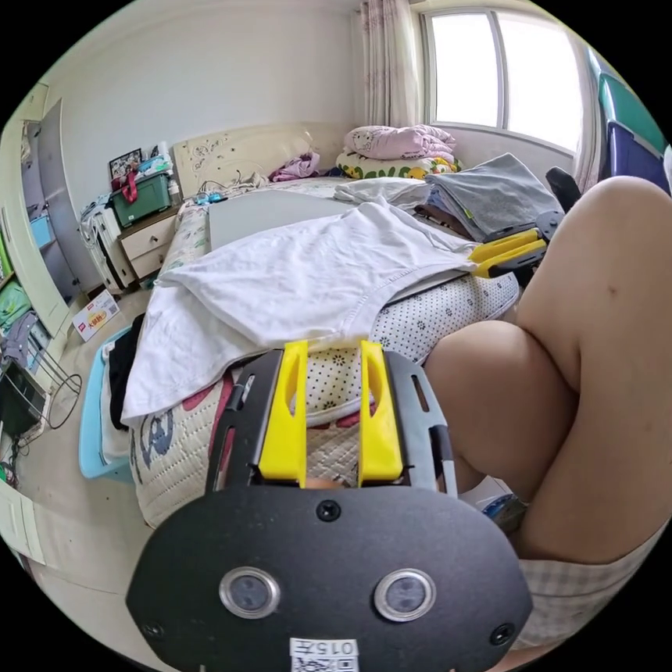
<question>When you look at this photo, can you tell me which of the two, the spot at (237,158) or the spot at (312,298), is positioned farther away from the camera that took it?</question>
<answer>the spot at (237,158)</answer>
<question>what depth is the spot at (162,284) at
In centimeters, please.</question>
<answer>37 cm</answer>
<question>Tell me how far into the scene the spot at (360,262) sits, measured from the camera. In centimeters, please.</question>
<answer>34 cm</answer>
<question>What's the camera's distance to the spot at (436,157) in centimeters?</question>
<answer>120 cm</answer>
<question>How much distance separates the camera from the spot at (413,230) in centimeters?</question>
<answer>47 cm</answer>
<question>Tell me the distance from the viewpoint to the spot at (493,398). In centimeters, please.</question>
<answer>19 cm</answer>
